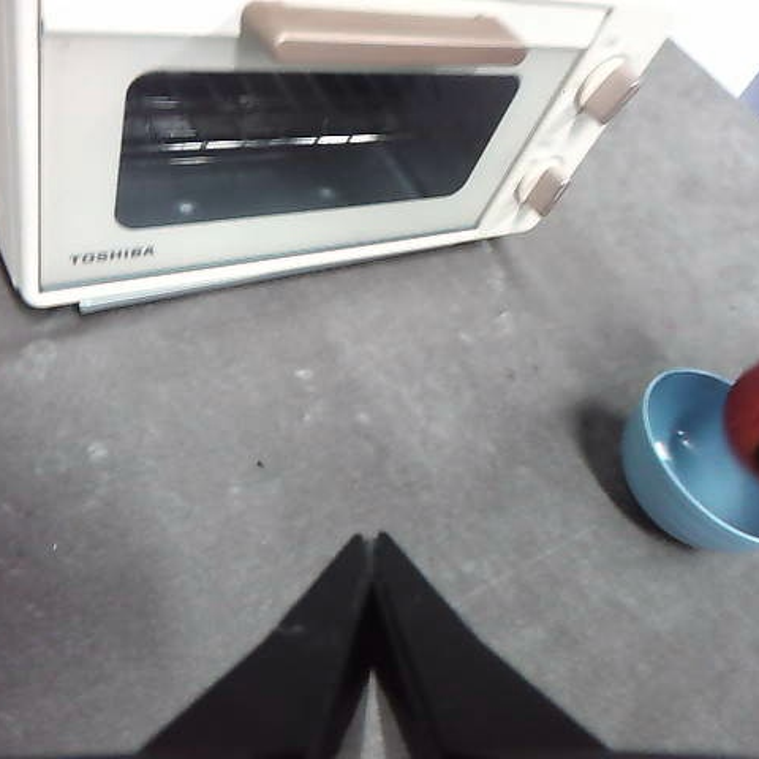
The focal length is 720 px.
- the bowl at (685,422) forward distance from tips along the tool axis (meters): 0.34
- the bowl at (685,422) left-right relation to gripper: right
